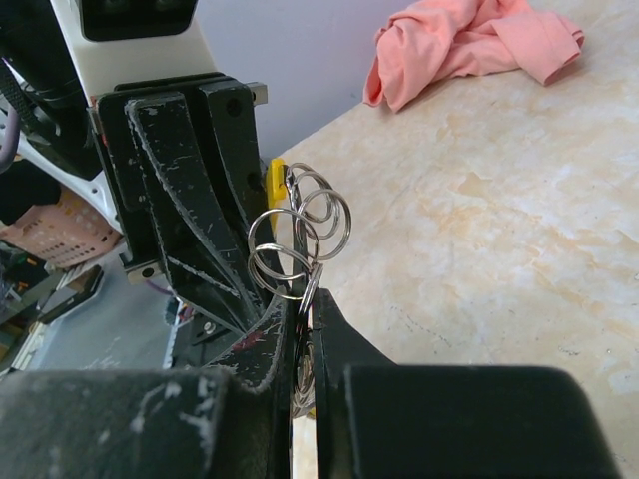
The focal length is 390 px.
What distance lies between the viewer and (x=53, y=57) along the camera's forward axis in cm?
18.7

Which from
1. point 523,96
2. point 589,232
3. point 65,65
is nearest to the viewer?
point 65,65

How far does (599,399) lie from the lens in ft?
0.732

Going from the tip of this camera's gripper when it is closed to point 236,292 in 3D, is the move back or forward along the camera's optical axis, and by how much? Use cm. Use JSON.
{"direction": "forward", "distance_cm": 2.2}

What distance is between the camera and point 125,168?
163 mm

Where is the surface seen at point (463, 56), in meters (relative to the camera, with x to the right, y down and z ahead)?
(0.187, -0.242, 0.503)

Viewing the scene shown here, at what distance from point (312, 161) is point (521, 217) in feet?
1.177

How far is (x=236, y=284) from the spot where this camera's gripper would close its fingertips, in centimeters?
3.5

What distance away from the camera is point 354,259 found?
41.7cm

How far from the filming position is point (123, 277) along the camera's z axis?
715 millimetres

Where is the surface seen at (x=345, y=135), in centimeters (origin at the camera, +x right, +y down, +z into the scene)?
(4.2, -16.9, 61.4)

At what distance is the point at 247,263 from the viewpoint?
0.534 feet

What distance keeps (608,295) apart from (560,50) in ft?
0.921

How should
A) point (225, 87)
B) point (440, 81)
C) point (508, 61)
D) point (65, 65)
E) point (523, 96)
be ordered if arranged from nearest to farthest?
point (225, 87) < point (65, 65) < point (523, 96) < point (508, 61) < point (440, 81)

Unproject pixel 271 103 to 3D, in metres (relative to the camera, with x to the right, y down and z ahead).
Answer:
(-0.085, -0.245, 0.686)

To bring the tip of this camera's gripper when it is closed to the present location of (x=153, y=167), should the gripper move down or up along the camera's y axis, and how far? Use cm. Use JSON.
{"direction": "up", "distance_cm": 5.0}

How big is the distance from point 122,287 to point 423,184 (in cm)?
54.9

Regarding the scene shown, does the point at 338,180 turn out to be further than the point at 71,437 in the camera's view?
Yes

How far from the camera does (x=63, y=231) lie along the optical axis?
788 mm

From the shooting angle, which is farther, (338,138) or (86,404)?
(338,138)

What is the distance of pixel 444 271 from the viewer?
0.341 m

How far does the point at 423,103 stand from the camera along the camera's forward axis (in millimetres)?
542

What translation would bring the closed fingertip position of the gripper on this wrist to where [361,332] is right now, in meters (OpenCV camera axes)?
(0.042, 0.060, 0.201)

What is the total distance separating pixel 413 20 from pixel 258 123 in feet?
1.024

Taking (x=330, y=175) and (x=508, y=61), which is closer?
(x=508, y=61)

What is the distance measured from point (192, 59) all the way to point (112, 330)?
0.556 metres

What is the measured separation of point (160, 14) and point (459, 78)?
0.476 meters
